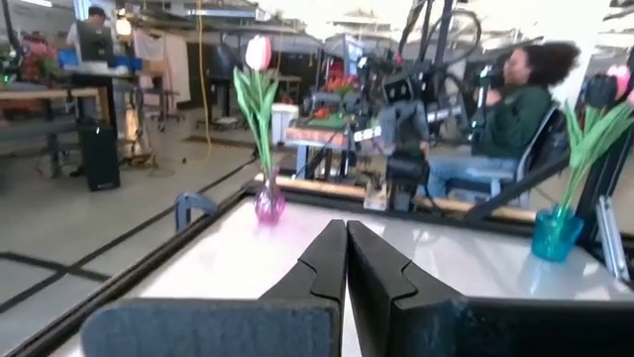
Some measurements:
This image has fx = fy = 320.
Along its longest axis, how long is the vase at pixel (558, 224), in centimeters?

9.8 cm

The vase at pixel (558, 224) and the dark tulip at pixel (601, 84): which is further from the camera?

the vase

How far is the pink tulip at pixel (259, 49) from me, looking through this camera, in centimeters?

48.6 cm

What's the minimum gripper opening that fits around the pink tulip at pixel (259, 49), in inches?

1.5 in

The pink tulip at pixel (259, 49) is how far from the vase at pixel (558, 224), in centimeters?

58.6 cm

